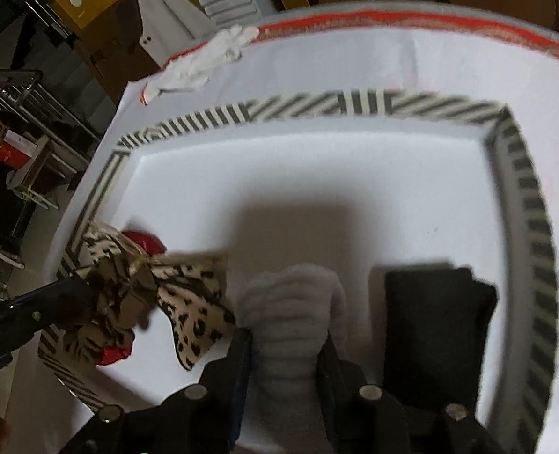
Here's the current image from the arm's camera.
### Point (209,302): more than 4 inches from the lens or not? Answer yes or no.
Yes

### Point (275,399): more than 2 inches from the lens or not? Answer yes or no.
Yes

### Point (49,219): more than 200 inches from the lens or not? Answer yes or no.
No

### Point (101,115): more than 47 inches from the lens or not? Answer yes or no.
Yes

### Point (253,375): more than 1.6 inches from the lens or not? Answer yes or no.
Yes

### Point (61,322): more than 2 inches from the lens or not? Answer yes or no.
Yes

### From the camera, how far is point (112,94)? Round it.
The camera is 34 inches from point (112,94).

